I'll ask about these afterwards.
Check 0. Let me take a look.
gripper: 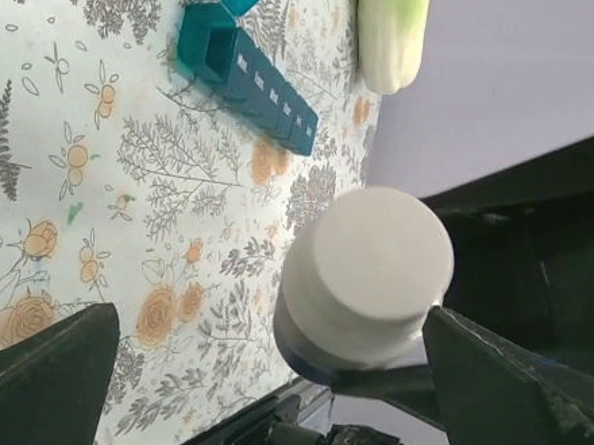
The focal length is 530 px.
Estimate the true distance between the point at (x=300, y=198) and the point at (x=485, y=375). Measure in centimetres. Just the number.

45.2

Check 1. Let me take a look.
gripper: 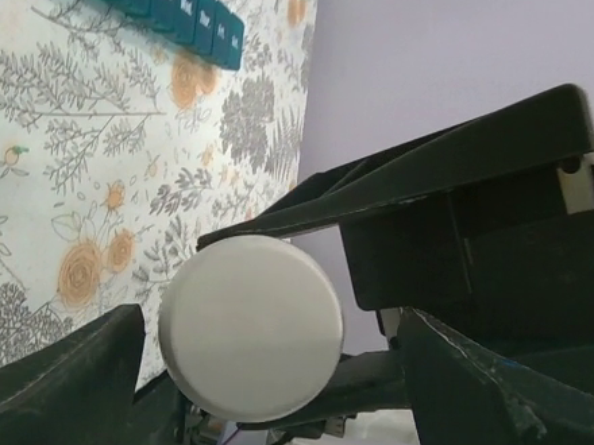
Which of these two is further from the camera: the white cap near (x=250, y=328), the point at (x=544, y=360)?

point at (x=544, y=360)

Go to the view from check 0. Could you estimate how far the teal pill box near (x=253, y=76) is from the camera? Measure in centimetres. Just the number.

35.7

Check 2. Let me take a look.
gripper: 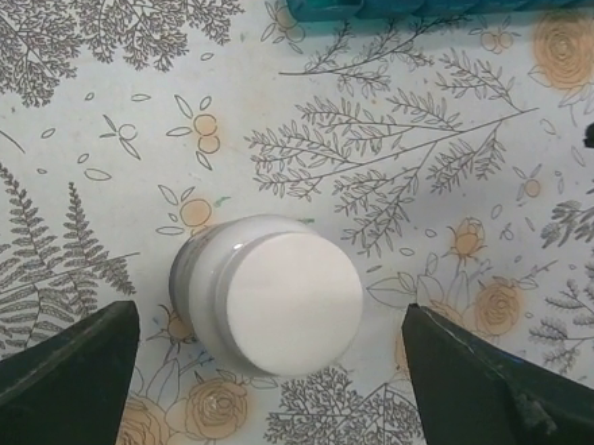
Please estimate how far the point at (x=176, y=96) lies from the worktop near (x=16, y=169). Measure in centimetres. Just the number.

6.8

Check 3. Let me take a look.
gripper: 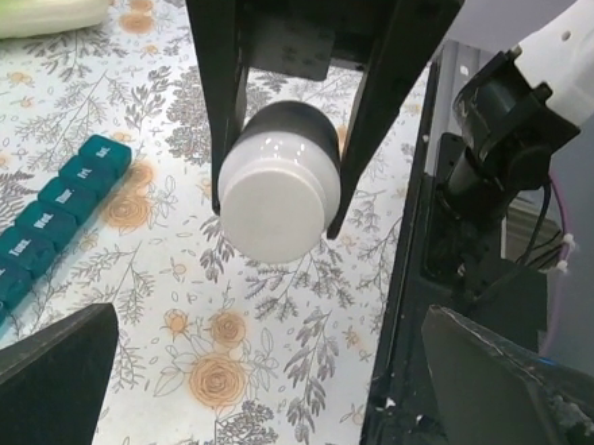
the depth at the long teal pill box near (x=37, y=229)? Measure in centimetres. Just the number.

38.9

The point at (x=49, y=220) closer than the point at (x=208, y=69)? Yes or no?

No.

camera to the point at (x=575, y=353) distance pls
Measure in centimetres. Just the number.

44.5

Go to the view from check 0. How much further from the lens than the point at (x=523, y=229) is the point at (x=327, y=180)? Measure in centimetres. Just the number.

40.8

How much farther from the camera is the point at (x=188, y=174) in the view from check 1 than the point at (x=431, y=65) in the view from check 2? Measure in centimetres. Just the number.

16.7

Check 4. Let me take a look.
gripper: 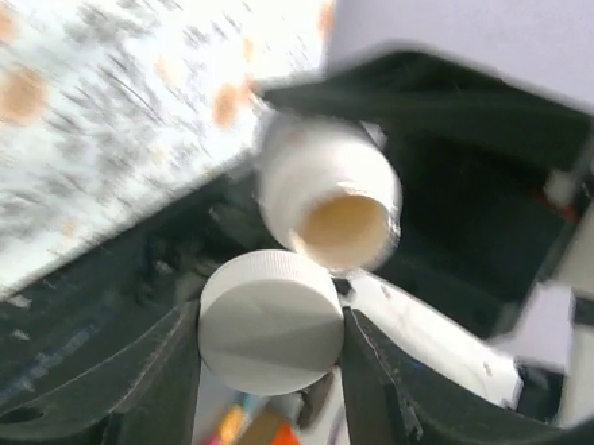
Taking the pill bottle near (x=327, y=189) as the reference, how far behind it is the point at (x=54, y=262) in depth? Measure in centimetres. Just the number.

17.1

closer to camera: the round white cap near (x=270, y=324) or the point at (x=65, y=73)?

round white cap near (x=270, y=324)

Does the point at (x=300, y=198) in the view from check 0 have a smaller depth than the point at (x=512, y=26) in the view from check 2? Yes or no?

No.

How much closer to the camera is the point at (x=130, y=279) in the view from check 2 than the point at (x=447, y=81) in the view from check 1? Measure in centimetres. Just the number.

53.4

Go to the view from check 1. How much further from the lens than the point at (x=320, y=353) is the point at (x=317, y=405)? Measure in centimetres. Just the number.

3.8

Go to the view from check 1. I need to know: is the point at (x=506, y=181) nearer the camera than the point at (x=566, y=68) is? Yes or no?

Yes.

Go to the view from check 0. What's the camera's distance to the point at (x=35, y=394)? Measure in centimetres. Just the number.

9.6

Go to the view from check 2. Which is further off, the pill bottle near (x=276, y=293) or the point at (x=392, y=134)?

point at (x=392, y=134)

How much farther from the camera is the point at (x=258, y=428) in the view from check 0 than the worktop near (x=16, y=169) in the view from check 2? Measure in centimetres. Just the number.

34.3

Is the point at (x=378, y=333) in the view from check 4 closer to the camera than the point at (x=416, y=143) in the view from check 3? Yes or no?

Yes.

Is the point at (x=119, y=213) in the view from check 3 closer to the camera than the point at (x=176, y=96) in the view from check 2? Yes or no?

No.

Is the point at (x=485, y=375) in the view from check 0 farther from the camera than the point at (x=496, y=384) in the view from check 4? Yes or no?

No.

